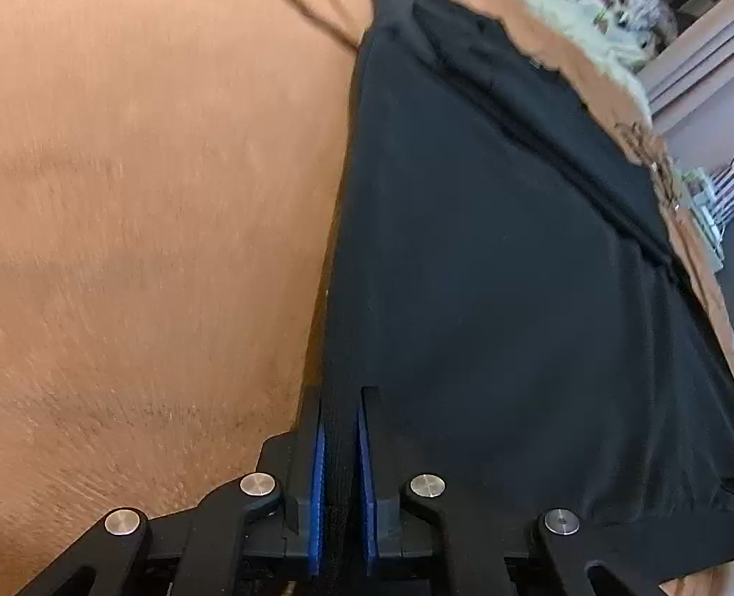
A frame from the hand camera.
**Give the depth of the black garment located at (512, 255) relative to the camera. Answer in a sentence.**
The distance from the camera to the black garment located at (512, 255) comes out to 216 millimeters.

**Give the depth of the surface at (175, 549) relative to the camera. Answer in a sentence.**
The distance between the lens and the surface at (175, 549) is 60 millimeters.

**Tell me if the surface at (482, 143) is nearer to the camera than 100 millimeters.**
no

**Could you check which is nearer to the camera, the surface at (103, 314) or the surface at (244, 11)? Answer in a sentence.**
When the surface at (103, 314) and the surface at (244, 11) are compared by distance to the camera, the closer is the surface at (103, 314).

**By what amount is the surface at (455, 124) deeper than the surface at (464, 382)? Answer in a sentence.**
The depth gap between the surface at (464, 382) and the farther surface at (455, 124) is 100 millimeters.

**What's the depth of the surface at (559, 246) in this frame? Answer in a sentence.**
In this image, the depth of the surface at (559, 246) is roughly 256 millimeters.

